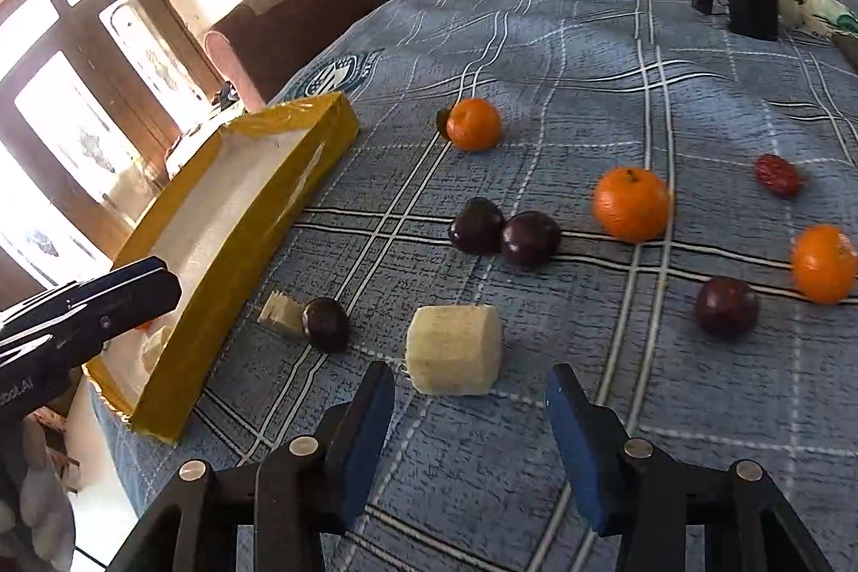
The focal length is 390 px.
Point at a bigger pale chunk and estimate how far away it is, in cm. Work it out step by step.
Position in the image: (455, 350)
Edges: (404, 350), (502, 350)
Span in pixels = 502 - 404 = 98 px
Actual span: about 3.8 cm
Depth = focal length * actual span / span in pixels = 390 * 3.8 / 98 = 15.1 cm
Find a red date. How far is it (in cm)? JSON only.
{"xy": [778, 175], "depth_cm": 15.4}
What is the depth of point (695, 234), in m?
0.168
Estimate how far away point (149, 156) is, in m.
2.240
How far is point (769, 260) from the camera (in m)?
0.146
